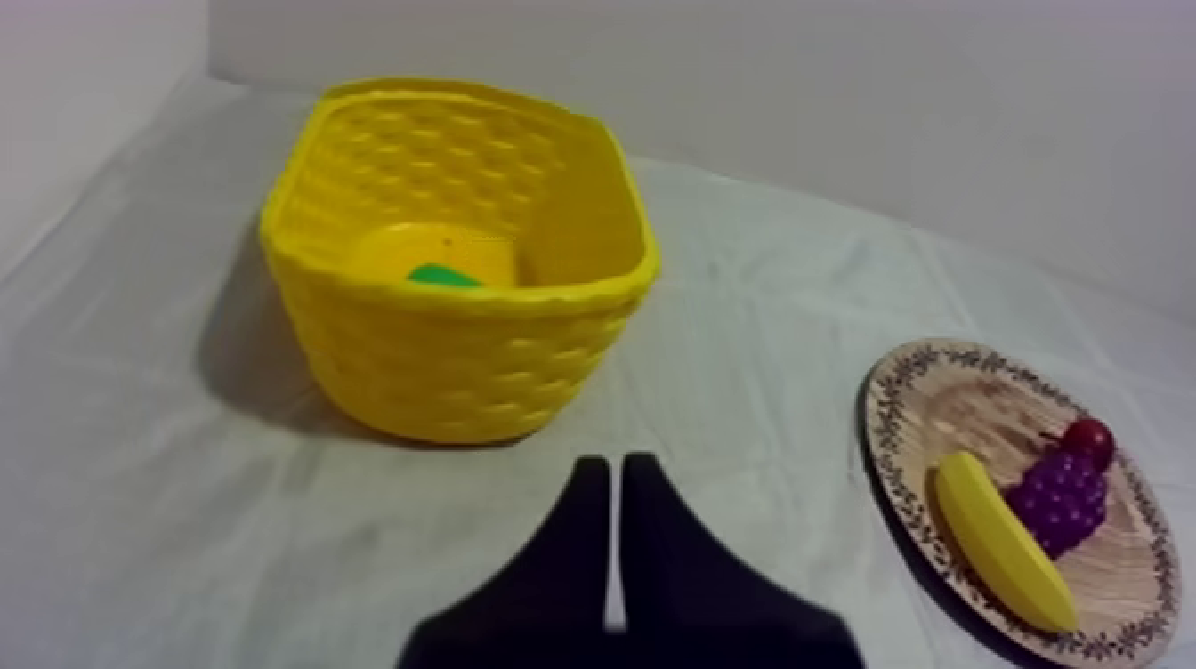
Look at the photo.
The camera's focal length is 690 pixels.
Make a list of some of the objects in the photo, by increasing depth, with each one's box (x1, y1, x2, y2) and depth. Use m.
yellow basket: [262, 80, 659, 443], 0.307 m
yellow toy banana: [934, 452, 1079, 632], 0.339 m
purple toy grapes: [1006, 448, 1107, 560], 0.367 m
green object: [408, 263, 481, 286], 0.387 m
red toy cherry: [1061, 418, 1116, 472], 0.439 m
brown wooden plate: [863, 340, 1180, 669], 0.484 m

